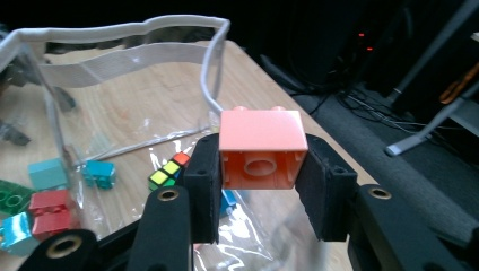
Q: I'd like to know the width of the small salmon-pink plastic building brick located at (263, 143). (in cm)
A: Approximately 3.0 centimeters.
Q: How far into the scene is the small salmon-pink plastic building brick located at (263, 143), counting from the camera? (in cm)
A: Approximately 8.6 centimeters.
